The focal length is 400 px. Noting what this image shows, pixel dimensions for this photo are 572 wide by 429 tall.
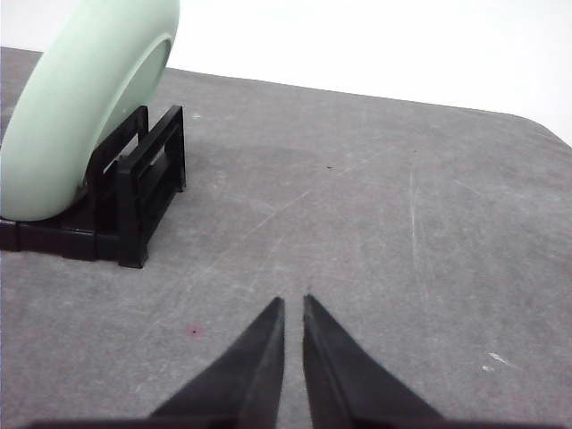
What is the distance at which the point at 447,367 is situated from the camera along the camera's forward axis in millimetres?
249

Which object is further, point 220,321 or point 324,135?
point 324,135

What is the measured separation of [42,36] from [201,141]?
41.8 cm

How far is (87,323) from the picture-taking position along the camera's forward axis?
0.24 m

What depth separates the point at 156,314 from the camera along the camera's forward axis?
25.5cm

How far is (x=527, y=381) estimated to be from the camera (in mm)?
248

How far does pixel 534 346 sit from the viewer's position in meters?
0.27

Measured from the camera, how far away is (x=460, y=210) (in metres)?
0.41

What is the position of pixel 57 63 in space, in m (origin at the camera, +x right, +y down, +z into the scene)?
(-0.110, -0.070, 0.190)

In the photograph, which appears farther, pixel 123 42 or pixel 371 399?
pixel 123 42

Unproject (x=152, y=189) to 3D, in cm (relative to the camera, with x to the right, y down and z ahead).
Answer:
(-10.4, -1.8, 29.7)

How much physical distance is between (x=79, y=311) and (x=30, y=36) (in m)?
0.62

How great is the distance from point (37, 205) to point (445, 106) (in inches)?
25.60

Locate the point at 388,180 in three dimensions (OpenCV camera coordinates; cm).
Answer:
(10.4, -3.6, 44.4)

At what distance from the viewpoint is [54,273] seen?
273 mm

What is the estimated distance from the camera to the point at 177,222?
1.104ft

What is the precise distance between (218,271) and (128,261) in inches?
2.46

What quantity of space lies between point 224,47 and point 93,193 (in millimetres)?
483

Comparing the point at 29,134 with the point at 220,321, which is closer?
the point at 29,134

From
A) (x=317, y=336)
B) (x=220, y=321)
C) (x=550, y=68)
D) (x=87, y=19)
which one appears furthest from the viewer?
(x=550, y=68)

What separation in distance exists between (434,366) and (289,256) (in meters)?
0.13

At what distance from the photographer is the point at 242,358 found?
3.38 inches

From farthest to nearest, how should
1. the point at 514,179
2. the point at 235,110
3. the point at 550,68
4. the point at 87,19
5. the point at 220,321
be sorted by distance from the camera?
the point at 550,68, the point at 235,110, the point at 514,179, the point at 220,321, the point at 87,19
